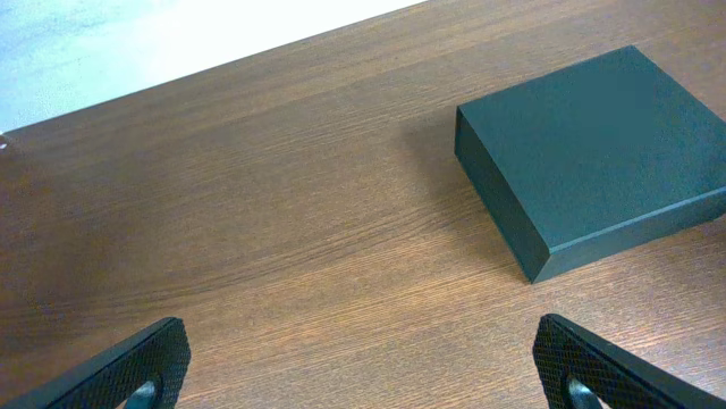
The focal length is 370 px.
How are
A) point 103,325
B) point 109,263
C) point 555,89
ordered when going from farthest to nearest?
point 109,263
point 103,325
point 555,89

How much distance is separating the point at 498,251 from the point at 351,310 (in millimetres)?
168

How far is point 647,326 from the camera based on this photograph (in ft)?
1.09

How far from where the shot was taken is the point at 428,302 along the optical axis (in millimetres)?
376

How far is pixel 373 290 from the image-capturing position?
1.286 feet

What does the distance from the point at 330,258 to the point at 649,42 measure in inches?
20.59

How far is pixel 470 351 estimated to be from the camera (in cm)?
34.7

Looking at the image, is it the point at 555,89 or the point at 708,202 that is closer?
the point at 708,202

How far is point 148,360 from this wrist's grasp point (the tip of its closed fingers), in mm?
48

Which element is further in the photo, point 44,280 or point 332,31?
point 332,31

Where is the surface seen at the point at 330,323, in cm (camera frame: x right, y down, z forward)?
(-3.4, 12.2, 38.2)

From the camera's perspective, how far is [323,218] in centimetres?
44.7

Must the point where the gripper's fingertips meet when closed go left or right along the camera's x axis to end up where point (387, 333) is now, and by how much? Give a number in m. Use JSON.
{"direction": "right", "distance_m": 0.025}

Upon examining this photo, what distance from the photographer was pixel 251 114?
1.846 feet

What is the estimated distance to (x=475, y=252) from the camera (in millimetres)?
394

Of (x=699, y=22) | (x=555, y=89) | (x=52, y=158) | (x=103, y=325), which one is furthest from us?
(x=52, y=158)

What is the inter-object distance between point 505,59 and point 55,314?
68.0 centimetres

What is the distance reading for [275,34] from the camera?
0.62 m

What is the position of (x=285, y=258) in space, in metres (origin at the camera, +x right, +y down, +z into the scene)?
(-0.091, 0.062, 0.428)

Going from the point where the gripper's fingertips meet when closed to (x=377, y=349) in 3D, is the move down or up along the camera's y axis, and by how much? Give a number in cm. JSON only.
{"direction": "down", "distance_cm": 10.8}

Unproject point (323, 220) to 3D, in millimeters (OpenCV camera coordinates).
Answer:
(-48, 19, 446)

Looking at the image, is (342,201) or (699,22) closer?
(342,201)

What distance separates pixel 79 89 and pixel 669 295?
85.7 cm

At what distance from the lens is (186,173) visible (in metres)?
0.52

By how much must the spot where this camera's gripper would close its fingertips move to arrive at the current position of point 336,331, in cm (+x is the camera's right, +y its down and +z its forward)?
(-2.7, 9.5, 28.2)

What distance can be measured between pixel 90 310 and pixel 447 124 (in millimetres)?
499

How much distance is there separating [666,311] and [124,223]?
0.63 m
